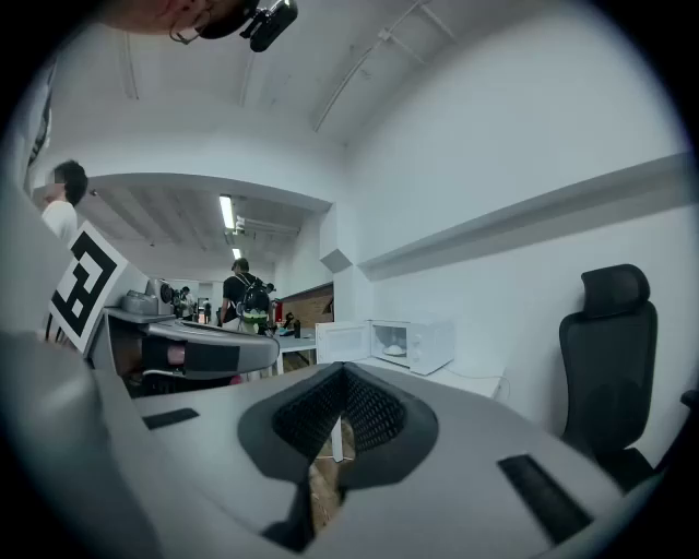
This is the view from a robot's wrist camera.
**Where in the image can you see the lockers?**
This photo doesn't show any lockers.

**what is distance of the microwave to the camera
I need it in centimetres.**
69.0 centimetres

